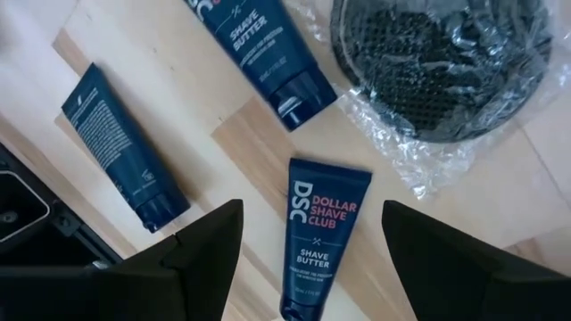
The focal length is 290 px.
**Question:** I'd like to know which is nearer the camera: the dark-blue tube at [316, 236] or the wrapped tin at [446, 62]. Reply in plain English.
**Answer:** That would be the wrapped tin.

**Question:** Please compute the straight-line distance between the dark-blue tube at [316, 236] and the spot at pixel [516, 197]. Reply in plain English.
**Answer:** About 10.3 cm.

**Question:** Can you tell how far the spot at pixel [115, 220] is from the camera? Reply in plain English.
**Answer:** The depth is 20.8 cm.

